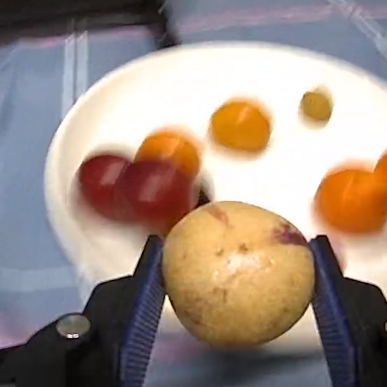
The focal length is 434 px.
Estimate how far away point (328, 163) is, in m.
0.292
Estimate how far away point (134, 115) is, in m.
0.299
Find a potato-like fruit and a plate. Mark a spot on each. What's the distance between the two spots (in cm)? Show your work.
Potato-like fruit: pixel (238, 281), depth ≈ 9.6 cm
Plate: pixel (124, 118), depth ≈ 29.3 cm
Gap in the image plane ≈ 9.0 cm
Depth gap = 29.3 - 9.6 = 19.7 cm
Distance = √(gap in the image plane² + depth gap²) = √(9.0² + 19.7²) = 21.7 cm
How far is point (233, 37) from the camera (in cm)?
42.0
